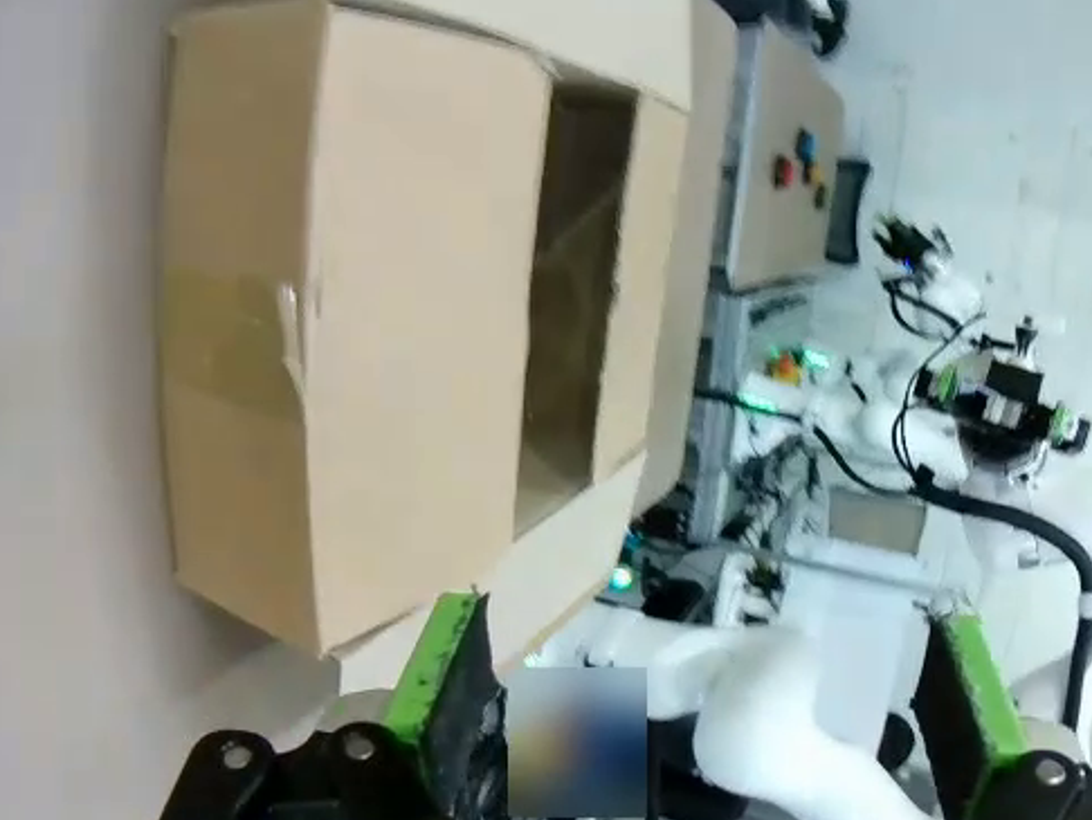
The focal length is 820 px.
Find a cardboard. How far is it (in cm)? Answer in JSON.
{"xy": [715, 37], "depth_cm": 86.3}
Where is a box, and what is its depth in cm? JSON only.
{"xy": [421, 219], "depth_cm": 30.4}
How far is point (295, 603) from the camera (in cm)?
30.1
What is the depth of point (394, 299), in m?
0.301
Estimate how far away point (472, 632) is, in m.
0.132
